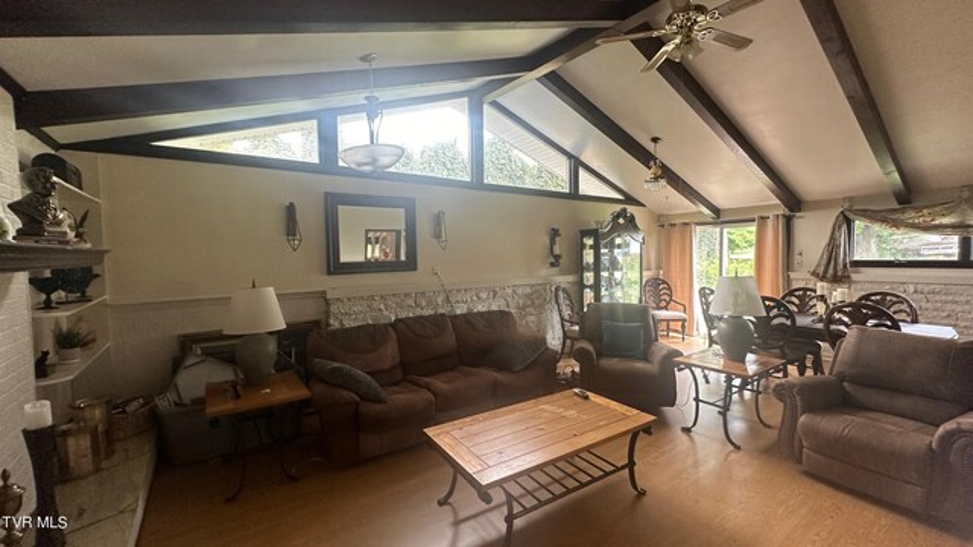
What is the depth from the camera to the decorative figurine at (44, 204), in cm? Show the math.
Opposite edges: (43, 167), (43, 240)
True span parallel to the image plane ~ 31.2 cm
Apparent span = 240 - 167 = 73 px
Focal length ~ 410 px
Distance = focal length * true span / apparent span = 410 * 31.2 / 73 = 175.2 cm
